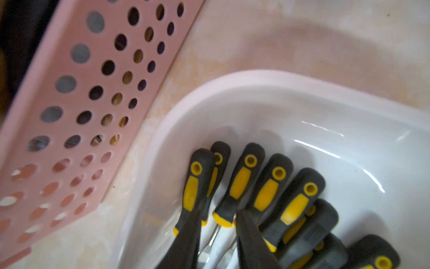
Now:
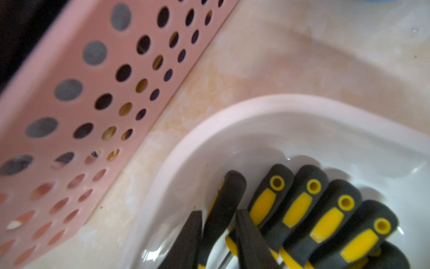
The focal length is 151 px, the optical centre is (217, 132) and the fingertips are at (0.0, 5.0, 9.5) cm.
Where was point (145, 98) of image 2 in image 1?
[134, 89]
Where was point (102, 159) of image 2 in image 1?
[105, 143]
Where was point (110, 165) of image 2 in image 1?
[113, 149]
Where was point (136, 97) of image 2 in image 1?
[125, 88]
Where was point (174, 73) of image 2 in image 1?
[157, 64]
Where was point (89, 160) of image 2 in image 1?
[94, 143]
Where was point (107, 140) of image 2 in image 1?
[106, 126]
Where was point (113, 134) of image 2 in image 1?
[111, 121]
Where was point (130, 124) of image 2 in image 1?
[124, 112]
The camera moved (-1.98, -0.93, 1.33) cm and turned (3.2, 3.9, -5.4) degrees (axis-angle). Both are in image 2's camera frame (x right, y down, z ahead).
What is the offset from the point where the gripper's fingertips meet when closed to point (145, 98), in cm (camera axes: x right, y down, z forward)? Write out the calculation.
Same point in image 1: (134, 89)
Lens distortion: small
Corrected for the turn = (134, 89) rotated by (-3.2, -3.9, 5.4) degrees = (126, 88)
Shift in x = 126 - 145 = -19 px
Pixels from centre = 126 - 217 = -91 px
Depth = (focal length * move right - pixels from centre * move ahead) / shift = (151 * (-1.98) - (-91) * 1.33) / (-19) = (-298.98 - (-121.03)) / (-19) = -177.95 / (-19) = 9.4 cm
Right of the camera = (x - centre x) * depth / focal length = (145 - 217) * 9.4 / 151 = -4.5 cm
Down from the camera = (y - centre y) * depth / focal length = (98 - 132) * 9.4 / 151 = -2.1 cm
Offset = (right, down, depth) - fingertips = (-4.5, -2.1, 9.4) - (0.0, 5.0, 9.5) = (-4.5, -7.1, -0.1) cm
Between the fingers? no
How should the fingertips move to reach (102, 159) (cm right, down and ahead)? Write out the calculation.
Same point in image 1: (105, 143)
Lens distortion: small
Corrected for the turn = (105, 143) rotated by (-3.2, -3.9, 5.4) degrees = (87, 141)
Shift in y = 141 - 159 = -18 px
Pixels from centre = 141 - 132 = 9 px
Depth = (focal length * move down - pixels from centre * move ahead) / shift = (151 * (-0.93) - 9 * 1.33) / (-18) = (-140.43 - 11.97) / (-18) = -152.4 / (-18) = 8.5 cm
Right of the camera = (x - centre x) * depth / focal length = (102 - 217) * 8.5 / 151 = -6.5 cm
Down from the camera = (y - centre y) * depth / focal length = (159 - 132) * 8.5 / 151 = 1.5 cm
Offset = (right, down, depth) - fingertips = (-6.5, 1.5, 8.5) - (0.0, 5.0, 9.5) = (-6.5, -3.5, -1.0) cm
Between the fingers? no
